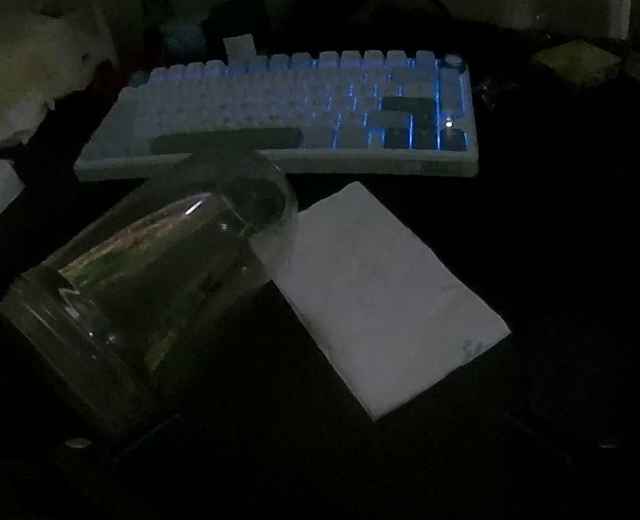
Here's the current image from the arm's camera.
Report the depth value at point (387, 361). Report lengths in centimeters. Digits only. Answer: 24.2
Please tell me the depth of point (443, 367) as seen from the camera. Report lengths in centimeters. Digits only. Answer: 23.5
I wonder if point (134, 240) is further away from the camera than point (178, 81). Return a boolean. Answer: false
